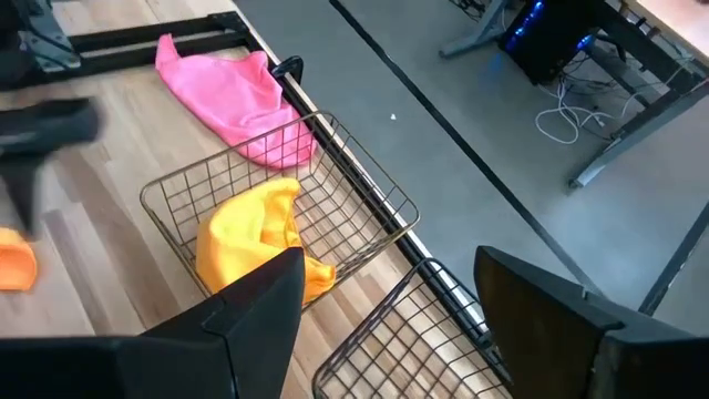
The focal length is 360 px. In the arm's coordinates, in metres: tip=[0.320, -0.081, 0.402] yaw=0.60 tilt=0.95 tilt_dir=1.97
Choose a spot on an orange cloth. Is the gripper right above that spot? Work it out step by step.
Orange cloth: at (247, 233)
Where the gripper would land: (280, 386)
Offset right in the image ≈ -0.066 m
Offset up in the image ≈ 0.154 m
Image right, in the arm's axes = (cos(yaw), sin(yaw)) = (cos(0.60), sin(0.60)) = (0.825, 0.565)
Image up, in the arm's axes = (-sin(yaw), cos(yaw)) = (-0.565, 0.825)
Move = offset right × image right + offset up × image up = -0.066 × (0.825, 0.565) + 0.154 × (-0.565, 0.825) = (-0.141, 0.090) m
Goal = tip + move = (0.320, -0.081) + (-0.141, 0.090) = (0.179, 0.009) m
Distance to move = √((-0.141)² + 0.090²) = 0.167 m
Lined up (within 0.02 m)? 0.167 ≥ 0.02, so no
